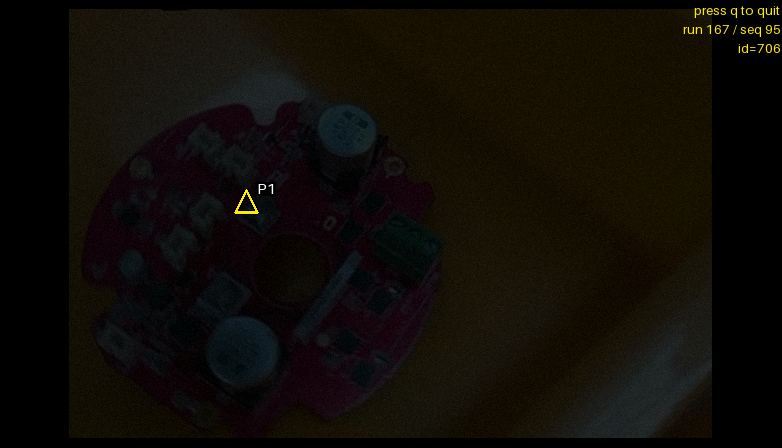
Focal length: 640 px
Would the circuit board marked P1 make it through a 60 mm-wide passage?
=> no
